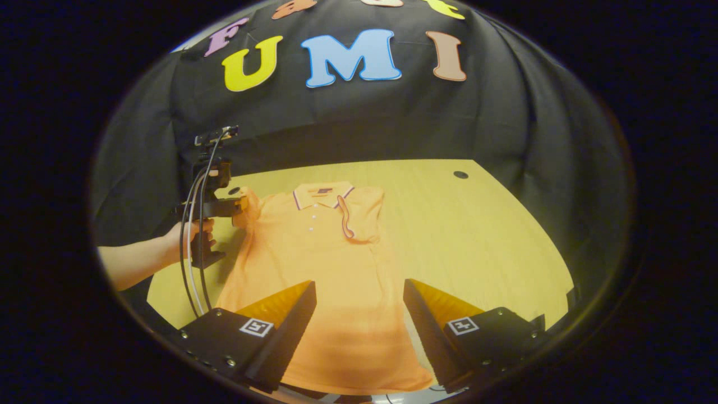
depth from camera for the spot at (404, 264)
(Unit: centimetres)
30.3cm
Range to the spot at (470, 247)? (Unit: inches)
12.3in
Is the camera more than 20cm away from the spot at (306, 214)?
yes
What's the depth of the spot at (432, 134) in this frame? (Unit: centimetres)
59.8cm
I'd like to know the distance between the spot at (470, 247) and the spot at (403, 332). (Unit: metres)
0.232m
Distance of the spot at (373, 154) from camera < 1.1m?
yes
